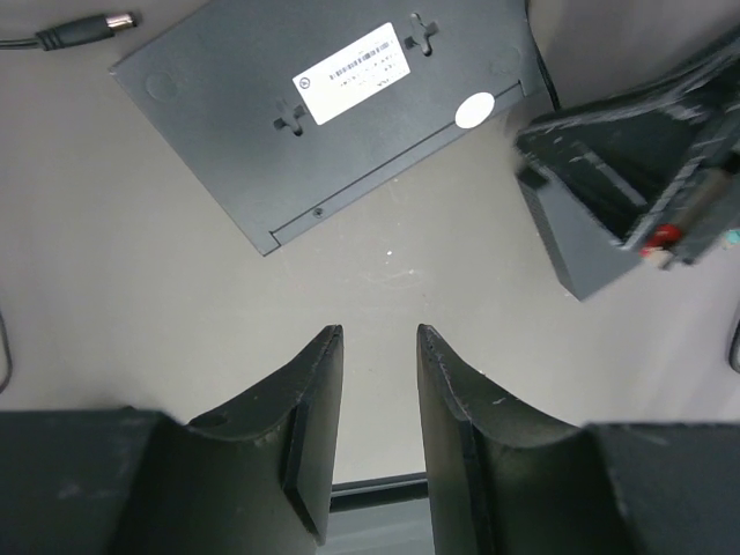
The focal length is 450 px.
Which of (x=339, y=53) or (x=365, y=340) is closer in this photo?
(x=339, y=53)

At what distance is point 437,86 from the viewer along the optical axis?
0.659 feet

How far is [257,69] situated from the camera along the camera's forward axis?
17.9 cm

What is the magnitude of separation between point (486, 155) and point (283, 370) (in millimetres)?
195

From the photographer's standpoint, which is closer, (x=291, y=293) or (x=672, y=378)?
(x=291, y=293)

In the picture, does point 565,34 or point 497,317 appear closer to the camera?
point 565,34

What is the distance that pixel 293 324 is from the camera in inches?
11.10

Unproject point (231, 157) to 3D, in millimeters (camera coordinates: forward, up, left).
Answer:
(194, 52, 62)

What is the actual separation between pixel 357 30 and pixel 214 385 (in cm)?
22.5

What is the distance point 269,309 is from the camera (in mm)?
271

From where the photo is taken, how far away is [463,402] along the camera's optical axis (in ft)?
0.28

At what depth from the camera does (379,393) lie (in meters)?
0.34

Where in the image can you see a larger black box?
(577,219)

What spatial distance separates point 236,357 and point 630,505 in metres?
0.28

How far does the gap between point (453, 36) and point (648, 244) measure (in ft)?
0.40

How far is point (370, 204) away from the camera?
252 millimetres

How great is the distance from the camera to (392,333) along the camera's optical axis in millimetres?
308

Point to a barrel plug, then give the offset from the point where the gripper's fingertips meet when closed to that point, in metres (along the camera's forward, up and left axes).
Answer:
(97,28), offset (0.024, 0.116, 0.109)

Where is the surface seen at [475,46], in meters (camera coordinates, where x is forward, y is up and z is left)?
(0.196, 0.101, -0.044)
